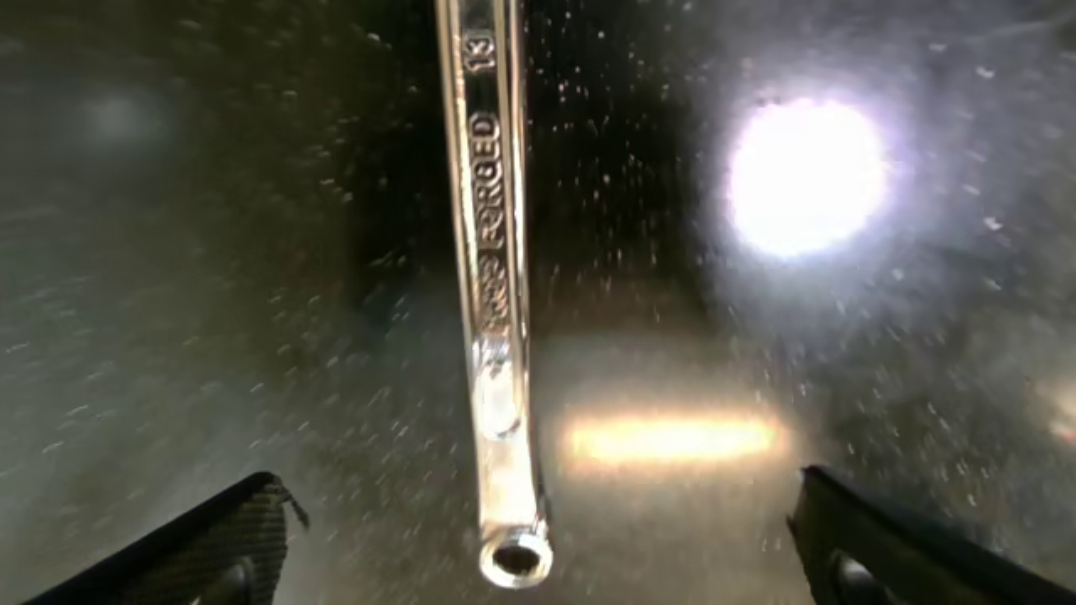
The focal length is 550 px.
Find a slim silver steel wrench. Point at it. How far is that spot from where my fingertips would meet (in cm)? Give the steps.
Where the fingertips would meet: at (527, 505), depth ≈ 9.6 cm
Slim silver steel wrench: at (493, 303), depth ≈ 10.5 cm
Ahead = object depth − fingertip depth = 10.5 − 9.6 = 0.9 cm
Right of the fingertips ≈ -0.7 cm
Down from the fingertips ≈ -3.6 cm
Distance = √(ahead² + right² + down²) = √(0.9² + (-0.7)² + (-3.6)²) = 3.8 cm
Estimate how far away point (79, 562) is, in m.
0.149
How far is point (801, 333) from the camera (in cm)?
11.0
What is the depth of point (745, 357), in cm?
11.3
